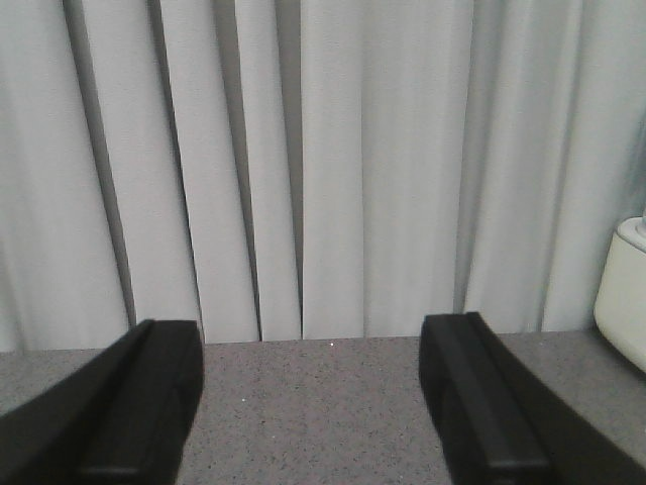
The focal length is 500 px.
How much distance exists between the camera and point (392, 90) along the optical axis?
2.108ft

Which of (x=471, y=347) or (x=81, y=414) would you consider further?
(x=471, y=347)

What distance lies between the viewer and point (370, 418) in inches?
22.85

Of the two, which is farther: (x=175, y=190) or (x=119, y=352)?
(x=175, y=190)

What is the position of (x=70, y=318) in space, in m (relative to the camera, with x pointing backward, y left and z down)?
(-0.706, 0.339, 0.136)

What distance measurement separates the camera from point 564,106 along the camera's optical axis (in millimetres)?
662

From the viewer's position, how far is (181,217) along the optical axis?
64.9cm

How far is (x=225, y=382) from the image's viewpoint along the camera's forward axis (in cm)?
64.2

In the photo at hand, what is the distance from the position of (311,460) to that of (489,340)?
486 millimetres

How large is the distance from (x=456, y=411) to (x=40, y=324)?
2.504 ft

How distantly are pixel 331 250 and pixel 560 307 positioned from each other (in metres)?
0.349

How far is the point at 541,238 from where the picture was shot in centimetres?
70.9

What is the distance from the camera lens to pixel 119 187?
63.6 cm

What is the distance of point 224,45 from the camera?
0.595 meters

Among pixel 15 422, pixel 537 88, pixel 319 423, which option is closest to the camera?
pixel 15 422

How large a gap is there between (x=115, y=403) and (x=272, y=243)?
23.02 inches

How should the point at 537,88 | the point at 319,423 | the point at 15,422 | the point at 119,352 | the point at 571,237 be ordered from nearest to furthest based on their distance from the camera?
the point at 15,422
the point at 119,352
the point at 319,423
the point at 537,88
the point at 571,237

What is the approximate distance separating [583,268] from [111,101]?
662mm

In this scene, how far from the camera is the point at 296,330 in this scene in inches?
28.51

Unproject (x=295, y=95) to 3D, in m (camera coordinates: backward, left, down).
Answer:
(-0.617, 0.020, -0.156)

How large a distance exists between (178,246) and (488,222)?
1.366 feet

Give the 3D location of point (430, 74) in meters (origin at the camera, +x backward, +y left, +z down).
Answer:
(-0.608, -0.145, -0.179)

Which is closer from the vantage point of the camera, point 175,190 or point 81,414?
point 81,414
